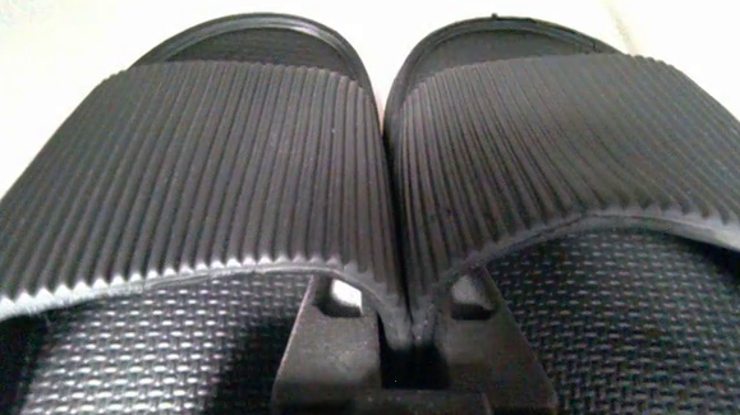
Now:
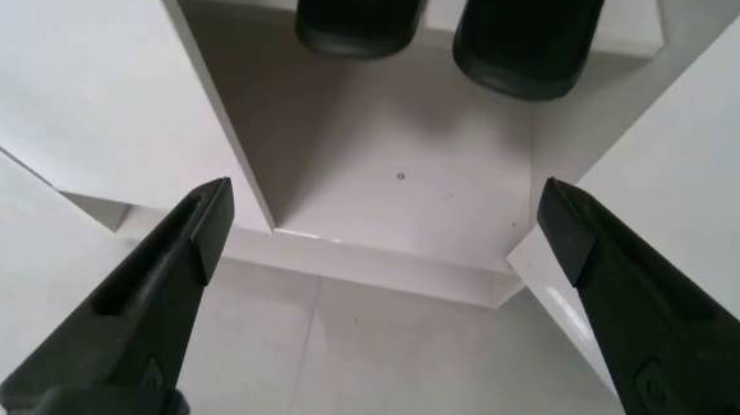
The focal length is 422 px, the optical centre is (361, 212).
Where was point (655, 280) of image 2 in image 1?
on the gripper
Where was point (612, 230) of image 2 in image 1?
on the gripper
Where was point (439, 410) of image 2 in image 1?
out of view
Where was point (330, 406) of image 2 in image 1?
out of view
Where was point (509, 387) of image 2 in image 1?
out of view
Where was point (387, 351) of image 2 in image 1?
out of view
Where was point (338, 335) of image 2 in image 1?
out of view
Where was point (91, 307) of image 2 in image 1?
on the gripper
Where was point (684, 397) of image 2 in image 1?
on the gripper
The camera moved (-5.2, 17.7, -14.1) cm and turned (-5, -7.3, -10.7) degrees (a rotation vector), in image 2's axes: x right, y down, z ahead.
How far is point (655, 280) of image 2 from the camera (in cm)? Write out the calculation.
Same point in image 1: it moves with the camera, so can't triangulate
Depth ≈ 9.3 cm
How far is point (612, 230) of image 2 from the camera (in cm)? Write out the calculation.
Same point in image 1: it moves with the camera, so can't triangulate
Depth ≈ 10.9 cm
